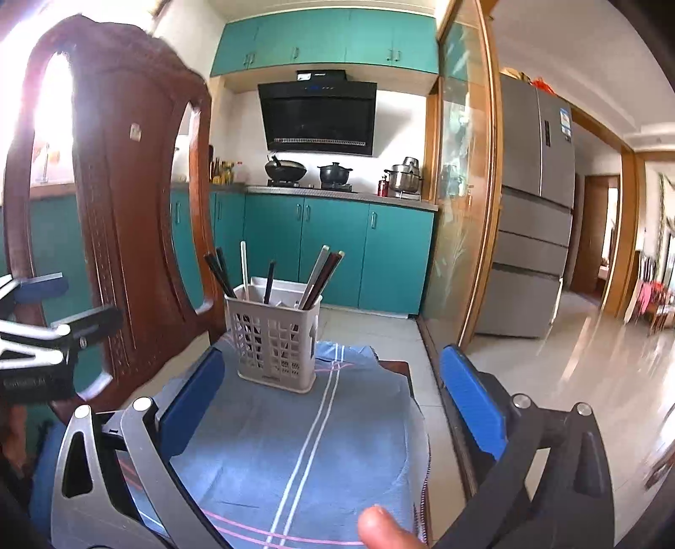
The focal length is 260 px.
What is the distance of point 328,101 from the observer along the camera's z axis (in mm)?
1592

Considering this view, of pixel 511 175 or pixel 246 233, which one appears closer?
pixel 511 175

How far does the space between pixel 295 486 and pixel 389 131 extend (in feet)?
7.316

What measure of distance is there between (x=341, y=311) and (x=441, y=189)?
104.9cm

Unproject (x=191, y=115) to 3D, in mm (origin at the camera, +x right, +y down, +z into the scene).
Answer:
(-290, -323, 398)

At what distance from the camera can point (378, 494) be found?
0.211 metres

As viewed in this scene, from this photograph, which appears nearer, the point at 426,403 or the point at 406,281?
the point at 426,403

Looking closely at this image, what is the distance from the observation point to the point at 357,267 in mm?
1669

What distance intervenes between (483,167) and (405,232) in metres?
0.769

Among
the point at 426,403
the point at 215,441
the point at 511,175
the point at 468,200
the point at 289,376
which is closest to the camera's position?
the point at 215,441

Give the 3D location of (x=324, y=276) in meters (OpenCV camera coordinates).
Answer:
(-0.012, 0.003, 0.317)

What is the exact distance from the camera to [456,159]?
1.209 m

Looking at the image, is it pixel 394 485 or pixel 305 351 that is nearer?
pixel 394 485

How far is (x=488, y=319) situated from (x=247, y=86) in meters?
2.668

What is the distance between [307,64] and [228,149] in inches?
41.73

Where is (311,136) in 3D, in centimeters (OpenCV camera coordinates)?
(-17.7, -108.8, 185.4)

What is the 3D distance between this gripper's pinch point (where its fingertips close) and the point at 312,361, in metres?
0.305

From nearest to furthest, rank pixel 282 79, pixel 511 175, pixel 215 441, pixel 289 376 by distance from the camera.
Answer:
pixel 215 441
pixel 289 376
pixel 511 175
pixel 282 79

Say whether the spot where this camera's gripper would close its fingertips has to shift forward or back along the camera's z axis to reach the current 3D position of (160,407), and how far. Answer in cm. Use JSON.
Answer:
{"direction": "back", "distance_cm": 6.4}

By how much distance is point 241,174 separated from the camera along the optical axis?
208.0cm

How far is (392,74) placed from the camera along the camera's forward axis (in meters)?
1.468

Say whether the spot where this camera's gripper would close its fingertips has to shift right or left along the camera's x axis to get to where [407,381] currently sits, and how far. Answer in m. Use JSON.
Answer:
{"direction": "right", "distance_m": 0.126}

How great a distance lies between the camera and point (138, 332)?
0.913 ft

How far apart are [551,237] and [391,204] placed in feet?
3.722

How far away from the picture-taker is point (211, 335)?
0.488m

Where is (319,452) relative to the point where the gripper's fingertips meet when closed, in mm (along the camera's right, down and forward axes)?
(-20, 194, 150)

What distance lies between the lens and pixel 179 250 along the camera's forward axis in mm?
1058
